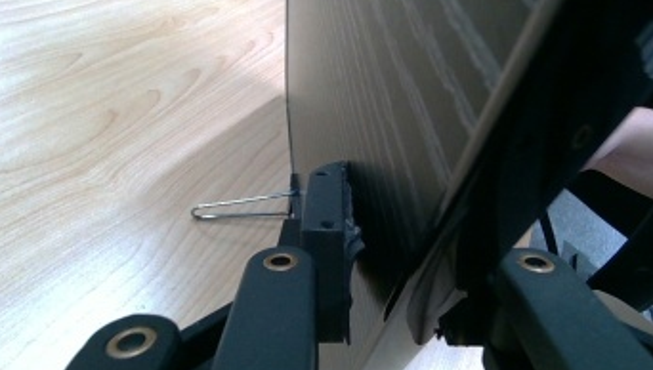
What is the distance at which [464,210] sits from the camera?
6.0 cm

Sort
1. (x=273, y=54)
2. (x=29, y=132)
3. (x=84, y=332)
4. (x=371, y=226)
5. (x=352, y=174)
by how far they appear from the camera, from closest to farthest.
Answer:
(x=371, y=226), (x=352, y=174), (x=84, y=332), (x=29, y=132), (x=273, y=54)

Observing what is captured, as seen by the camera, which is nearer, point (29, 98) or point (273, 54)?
point (29, 98)

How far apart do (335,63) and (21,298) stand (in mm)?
203

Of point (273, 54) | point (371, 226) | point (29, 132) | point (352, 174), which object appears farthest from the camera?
point (273, 54)

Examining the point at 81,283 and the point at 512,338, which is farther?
the point at 81,283

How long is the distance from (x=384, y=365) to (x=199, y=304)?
0.588 feet

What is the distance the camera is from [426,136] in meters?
0.067

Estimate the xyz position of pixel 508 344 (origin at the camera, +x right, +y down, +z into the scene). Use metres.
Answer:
(0.033, 0.029, 0.073)

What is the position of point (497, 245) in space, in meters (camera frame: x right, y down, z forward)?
(0.028, 0.010, 0.067)

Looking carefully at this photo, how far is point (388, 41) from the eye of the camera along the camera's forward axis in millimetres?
86

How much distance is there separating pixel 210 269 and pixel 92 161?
0.110 m

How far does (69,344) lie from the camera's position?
0.705ft

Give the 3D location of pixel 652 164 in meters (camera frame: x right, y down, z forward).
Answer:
(0.263, -0.016, 0.324)

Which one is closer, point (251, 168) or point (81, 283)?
point (81, 283)

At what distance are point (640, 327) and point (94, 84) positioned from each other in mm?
358

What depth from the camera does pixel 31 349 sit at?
0.681ft

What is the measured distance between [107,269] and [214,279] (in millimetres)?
61

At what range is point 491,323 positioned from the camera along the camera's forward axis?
7.8 cm

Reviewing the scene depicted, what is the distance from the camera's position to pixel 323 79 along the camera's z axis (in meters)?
0.192

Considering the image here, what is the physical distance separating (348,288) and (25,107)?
0.299 metres

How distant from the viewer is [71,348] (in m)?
0.214

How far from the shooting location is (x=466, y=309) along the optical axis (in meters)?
0.082
